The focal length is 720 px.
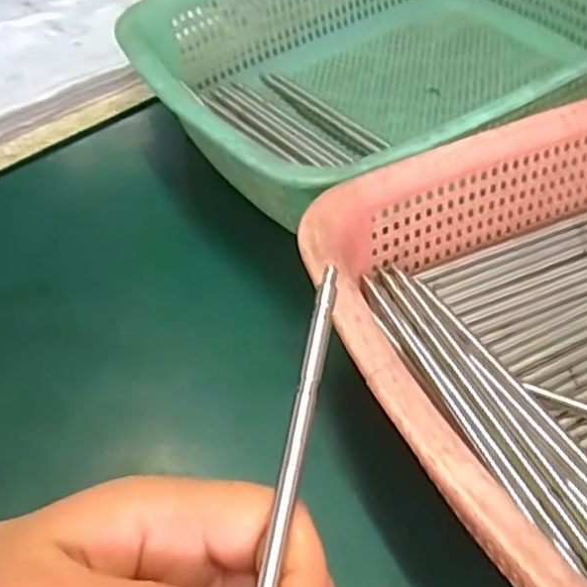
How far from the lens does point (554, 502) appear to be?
25.7 cm

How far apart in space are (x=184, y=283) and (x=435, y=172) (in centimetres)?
14.5

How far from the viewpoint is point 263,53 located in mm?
499

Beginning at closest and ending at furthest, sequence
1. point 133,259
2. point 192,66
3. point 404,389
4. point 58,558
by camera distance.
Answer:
point 58,558
point 404,389
point 133,259
point 192,66

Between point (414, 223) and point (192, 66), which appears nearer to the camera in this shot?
point (414, 223)

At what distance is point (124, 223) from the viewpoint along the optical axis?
16.06 inches

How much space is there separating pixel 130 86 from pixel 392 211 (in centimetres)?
25.6

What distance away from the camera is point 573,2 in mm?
481

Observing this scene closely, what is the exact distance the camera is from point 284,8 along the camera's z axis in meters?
0.486

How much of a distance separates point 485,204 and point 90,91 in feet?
0.923

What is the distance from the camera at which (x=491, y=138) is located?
1.114 ft

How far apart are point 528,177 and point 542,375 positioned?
10.0 cm

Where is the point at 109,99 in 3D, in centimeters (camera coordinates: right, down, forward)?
(-12.6, -13.2, 48.8)

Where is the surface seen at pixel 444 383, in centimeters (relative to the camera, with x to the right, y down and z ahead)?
(6.1, 3.6, 29.2)

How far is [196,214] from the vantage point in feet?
1.365

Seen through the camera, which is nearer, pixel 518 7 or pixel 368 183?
pixel 368 183

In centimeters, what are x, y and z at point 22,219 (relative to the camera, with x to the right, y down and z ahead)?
(-15.7, -4.3, 41.1)

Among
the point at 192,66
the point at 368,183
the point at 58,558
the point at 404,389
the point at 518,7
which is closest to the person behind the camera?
the point at 58,558

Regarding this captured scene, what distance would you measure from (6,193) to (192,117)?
0.146 metres

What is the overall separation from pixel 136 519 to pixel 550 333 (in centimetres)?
22.3

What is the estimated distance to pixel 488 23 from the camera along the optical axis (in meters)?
0.522

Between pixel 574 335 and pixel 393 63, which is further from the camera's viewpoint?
pixel 393 63

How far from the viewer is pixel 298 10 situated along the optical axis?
0.494m
